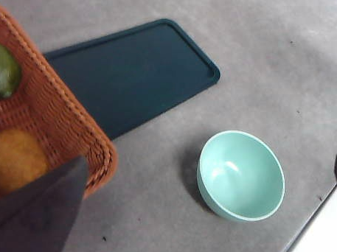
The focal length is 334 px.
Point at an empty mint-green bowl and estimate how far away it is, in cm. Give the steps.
Position in the image: (239, 175)
Endpoints: (241, 131), (241, 221)
Size in pixels = 221 - 131 = 90 px
Actual size: about 12.2 cm
Distance = focal length * actual size / size in pixels = 334 * 12.2 / 90 = 45.3 cm
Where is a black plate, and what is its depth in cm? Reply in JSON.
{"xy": [130, 73], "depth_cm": 52.0}
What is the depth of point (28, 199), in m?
0.090
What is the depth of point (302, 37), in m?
0.781
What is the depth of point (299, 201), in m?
0.501
